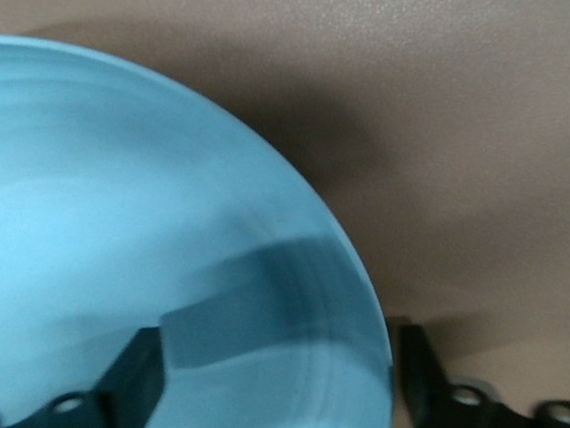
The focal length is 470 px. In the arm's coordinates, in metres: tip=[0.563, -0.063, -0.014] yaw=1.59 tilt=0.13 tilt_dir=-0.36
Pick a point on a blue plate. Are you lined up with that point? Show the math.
Blue plate: at (100, 206)
Going straight down, the gripper lands at: (282, 338)
Error right in the image ≈ -0.051 m
Error up in the image ≈ 0.053 m
Image right, in the arm's axes = (cos(yaw), sin(yaw)) = (cos(1.59), sin(1.59)) = (-0.019, 1.000)
Image up, in the arm's axes = (-sin(yaw), cos(yaw)) = (-1.000, -0.019)
Move = error right * image right + error up * image up = -0.051 * (-0.019, 1.000) + 0.053 * (-1.000, -0.019) = (-0.052, -0.052) m
New position = tip + move = (0.563, -0.063) + (-0.052, -0.052) = (0.511, -0.115) m
Distance to move = sqrt((-0.052)^2 + (-0.052)^2) = 0.074 m
Lined up (within 0.02 m)? 0.074 >= 0.02, so no
